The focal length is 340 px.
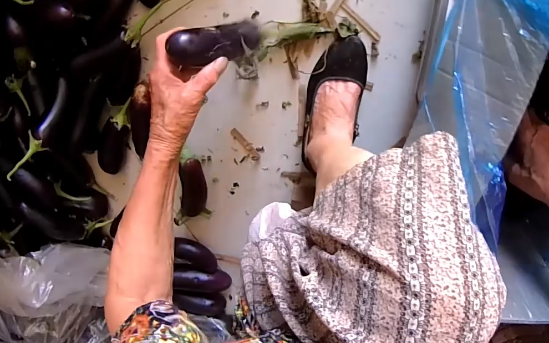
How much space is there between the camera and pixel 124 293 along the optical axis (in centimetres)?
34.7

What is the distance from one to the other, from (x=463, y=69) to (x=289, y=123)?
14.66 inches

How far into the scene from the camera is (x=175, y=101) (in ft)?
1.199

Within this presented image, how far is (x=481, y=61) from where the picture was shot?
257mm

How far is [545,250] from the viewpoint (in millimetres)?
358

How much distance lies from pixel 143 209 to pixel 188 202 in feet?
1.007

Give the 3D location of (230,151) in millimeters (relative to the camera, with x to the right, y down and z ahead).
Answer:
(-84, -37, 642)

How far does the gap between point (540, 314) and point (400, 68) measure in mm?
433

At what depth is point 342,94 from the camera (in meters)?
0.509

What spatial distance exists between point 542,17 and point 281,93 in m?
0.432

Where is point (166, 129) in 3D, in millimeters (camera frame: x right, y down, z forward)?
(-123, -46, 372)

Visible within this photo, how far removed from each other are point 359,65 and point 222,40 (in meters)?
0.245

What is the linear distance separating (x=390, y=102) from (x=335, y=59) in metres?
0.129

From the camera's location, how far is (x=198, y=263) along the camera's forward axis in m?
0.748

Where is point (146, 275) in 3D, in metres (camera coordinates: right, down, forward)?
(-0.149, 0.122, 0.365)

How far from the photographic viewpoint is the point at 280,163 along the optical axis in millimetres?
636

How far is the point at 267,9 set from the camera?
0.508 meters

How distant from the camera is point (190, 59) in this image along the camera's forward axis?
36.0cm
